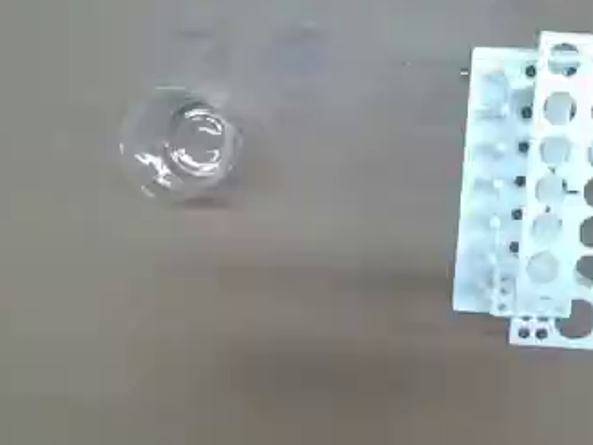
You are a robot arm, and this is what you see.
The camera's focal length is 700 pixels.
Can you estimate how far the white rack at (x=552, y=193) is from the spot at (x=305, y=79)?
21.7 cm.
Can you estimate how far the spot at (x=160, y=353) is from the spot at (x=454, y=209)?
28.1 cm.
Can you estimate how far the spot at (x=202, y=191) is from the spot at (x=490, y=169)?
23.9 cm.
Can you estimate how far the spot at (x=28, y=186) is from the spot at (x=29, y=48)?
11.2 cm.
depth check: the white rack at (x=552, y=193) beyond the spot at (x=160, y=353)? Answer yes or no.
No.
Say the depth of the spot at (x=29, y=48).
58.6 cm.
